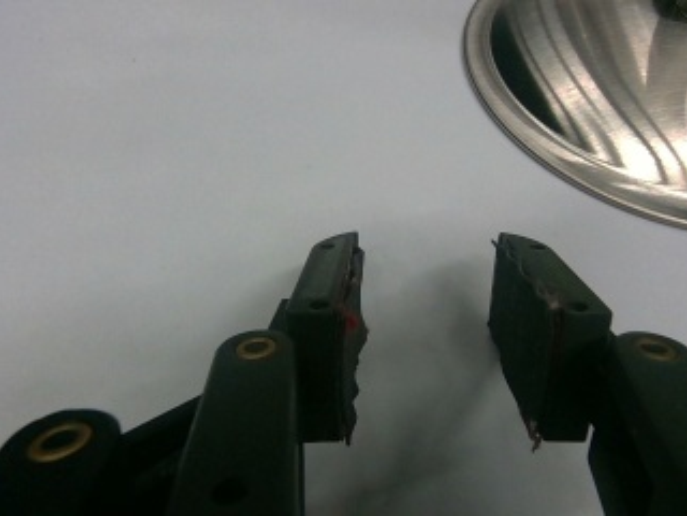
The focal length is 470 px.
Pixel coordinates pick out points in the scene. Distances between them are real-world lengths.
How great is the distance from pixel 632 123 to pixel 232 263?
12.6 centimetres

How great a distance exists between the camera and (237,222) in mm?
131

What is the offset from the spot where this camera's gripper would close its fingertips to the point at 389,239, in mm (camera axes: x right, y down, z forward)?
(-7, -7, 15)

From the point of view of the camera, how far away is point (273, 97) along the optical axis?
156 millimetres

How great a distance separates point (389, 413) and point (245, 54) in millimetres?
132

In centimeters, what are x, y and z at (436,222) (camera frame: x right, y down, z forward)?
(2.6, -1.0, 12.7)

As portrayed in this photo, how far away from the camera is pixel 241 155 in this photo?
14.3 cm

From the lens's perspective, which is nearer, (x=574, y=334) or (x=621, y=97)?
(x=574, y=334)

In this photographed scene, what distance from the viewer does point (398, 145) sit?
0.142 meters

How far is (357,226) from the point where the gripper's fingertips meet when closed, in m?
0.026

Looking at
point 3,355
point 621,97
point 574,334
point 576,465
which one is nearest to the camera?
point 574,334

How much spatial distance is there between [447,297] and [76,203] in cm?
10.7

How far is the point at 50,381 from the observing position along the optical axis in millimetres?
112

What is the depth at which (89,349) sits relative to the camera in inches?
4.53

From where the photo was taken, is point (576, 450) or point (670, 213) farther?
point (670, 213)

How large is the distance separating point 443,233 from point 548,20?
0.323 ft

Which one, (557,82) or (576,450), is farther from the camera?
(557,82)

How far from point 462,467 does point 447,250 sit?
0.053 metres

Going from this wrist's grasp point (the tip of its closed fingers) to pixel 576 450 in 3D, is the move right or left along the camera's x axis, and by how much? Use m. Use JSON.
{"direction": "right", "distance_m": 0.030}

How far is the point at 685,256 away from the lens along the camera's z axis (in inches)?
4.59

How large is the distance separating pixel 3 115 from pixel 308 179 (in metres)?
0.103

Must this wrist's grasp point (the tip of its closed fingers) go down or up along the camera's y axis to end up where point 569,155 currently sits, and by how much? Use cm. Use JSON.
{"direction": "up", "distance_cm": 3.2}

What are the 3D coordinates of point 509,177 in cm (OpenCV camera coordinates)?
(4.9, -2.4, 13.3)

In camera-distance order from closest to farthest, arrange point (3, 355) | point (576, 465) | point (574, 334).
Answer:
1. point (574, 334)
2. point (576, 465)
3. point (3, 355)

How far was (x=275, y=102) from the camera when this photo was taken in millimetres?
154

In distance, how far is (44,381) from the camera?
4.40 inches

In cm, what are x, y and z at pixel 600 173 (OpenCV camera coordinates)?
(7.5, -2.5, 12.9)
